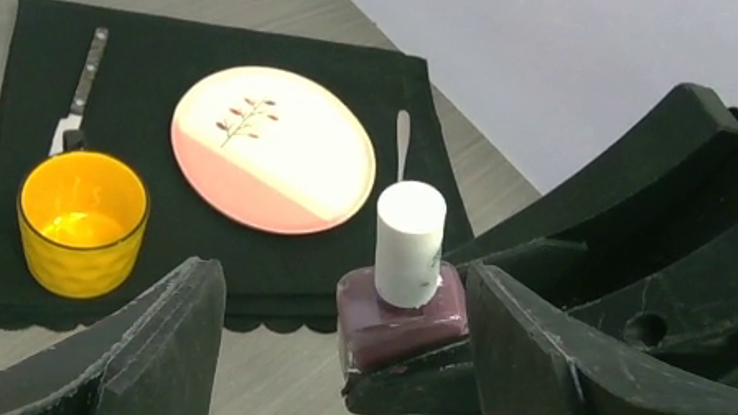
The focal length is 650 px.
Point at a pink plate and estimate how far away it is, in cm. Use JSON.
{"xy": [270, 149], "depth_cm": 65.3}
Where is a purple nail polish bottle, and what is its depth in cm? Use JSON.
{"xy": [402, 308], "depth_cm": 16.7}
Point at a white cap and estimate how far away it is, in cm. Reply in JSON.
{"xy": [411, 206], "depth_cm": 14.6}
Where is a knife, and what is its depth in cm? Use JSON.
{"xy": [73, 119], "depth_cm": 59.0}
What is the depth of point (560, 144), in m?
0.790
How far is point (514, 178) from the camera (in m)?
0.781
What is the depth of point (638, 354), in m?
0.090
